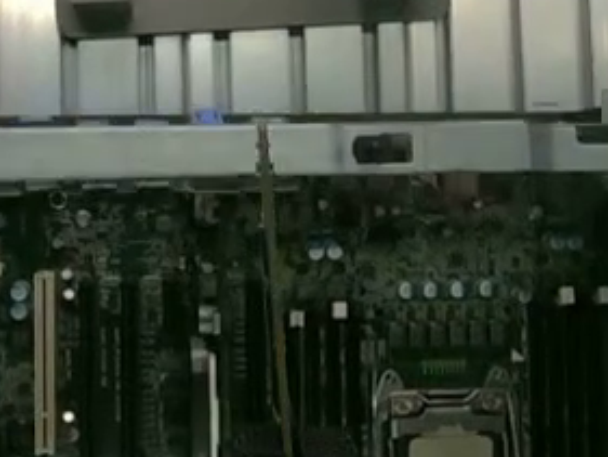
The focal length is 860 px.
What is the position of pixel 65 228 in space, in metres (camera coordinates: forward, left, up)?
(0.416, 0.117, 0.000)

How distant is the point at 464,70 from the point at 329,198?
0.343 feet

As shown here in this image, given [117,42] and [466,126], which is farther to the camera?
[117,42]

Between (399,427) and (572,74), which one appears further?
(572,74)

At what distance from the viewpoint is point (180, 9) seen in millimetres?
431

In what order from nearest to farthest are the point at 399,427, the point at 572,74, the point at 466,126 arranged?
the point at 466,126 → the point at 399,427 → the point at 572,74

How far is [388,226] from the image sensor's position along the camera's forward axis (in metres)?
0.439

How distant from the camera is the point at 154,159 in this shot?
0.272m

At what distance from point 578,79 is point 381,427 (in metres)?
0.213

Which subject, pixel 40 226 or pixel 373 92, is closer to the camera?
pixel 40 226

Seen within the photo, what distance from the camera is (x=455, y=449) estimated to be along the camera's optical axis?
1.457 ft

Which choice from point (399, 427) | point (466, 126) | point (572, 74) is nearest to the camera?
point (466, 126)

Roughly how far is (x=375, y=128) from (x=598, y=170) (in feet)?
0.283

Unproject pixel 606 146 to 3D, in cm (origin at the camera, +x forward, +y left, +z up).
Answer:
(31.4, -10.8, 3.0)

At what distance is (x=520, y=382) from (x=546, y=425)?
25 millimetres

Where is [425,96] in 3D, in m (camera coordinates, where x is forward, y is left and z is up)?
(0.459, -0.064, 0.071)

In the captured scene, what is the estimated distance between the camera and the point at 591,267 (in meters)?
0.457

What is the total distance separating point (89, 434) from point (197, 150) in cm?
20.2

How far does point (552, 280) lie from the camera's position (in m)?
0.454

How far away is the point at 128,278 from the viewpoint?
0.422m

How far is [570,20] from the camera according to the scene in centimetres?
46.9

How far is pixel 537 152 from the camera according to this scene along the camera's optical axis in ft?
0.974

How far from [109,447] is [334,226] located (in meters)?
0.154
